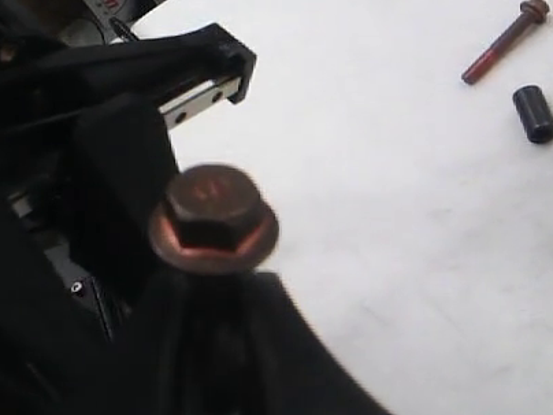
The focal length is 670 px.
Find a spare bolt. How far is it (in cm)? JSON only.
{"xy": [504, 43], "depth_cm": 45.5}
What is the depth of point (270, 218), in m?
0.10
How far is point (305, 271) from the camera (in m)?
0.43
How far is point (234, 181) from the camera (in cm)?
10.5
